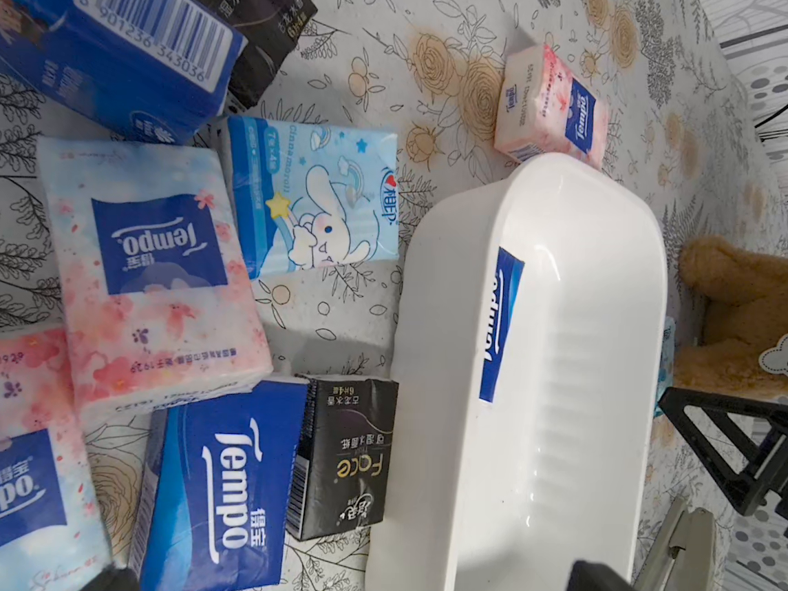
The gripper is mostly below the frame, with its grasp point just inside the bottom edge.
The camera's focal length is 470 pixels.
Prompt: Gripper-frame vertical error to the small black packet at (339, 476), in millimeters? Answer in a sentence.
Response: The gripper's vertical error to the small black packet at (339, 476), expressed in its own frame, is 53 millimeters down.

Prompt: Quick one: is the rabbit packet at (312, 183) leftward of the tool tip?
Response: yes

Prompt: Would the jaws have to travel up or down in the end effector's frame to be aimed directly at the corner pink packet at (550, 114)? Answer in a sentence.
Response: In the gripper's frame, the vertical direction toward the corner pink packet at (550, 114) is up.

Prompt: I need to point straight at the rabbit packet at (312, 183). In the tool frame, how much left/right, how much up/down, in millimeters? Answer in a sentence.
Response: To center the rabbit packet at (312, 183) on the tool axis, the gripper moves 12 millimeters to the left and 53 millimeters up.

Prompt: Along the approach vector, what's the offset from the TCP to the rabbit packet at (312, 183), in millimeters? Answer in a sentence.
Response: Only counting the approach direction, the rabbit packet at (312, 183) is forward of the fingertip plane by 111 millimeters.

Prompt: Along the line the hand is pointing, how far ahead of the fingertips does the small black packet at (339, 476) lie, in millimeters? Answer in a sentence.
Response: The forward offset of the small black packet at (339, 476) from the gripper's fingertips along the gripper's pointing direction is 83 millimeters.

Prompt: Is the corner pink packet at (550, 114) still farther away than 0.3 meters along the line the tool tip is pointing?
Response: no

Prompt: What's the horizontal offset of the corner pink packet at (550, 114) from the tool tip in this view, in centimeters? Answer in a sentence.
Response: To be in line with the corner pink packet at (550, 114), the fingertips should slide 11.1 centimeters to the right.

